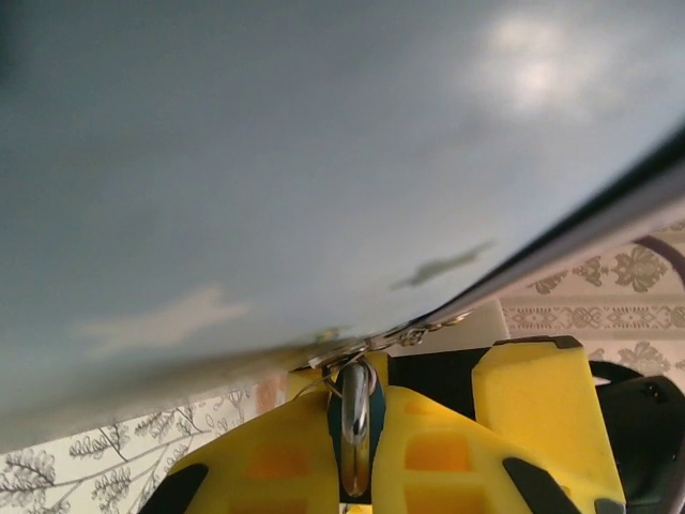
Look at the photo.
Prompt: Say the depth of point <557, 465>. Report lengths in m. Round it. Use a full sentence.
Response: Point <557, 465> lies at roughly 0.09 m from the camera.

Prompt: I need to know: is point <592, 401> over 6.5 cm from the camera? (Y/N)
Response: Y

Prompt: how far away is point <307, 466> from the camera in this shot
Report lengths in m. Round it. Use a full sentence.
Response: Looking through the camera, point <307, 466> is about 0.06 m away.

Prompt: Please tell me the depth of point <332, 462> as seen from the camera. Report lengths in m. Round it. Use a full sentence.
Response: The z-distance from the camera to point <332, 462> is 0.06 m.

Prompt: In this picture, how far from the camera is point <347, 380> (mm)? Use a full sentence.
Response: The camera sees point <347, 380> at a depth of 75 mm.

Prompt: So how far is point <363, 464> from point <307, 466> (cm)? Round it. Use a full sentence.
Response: A string stretched from point <363, 464> to point <307, 466> would measure 1 cm.

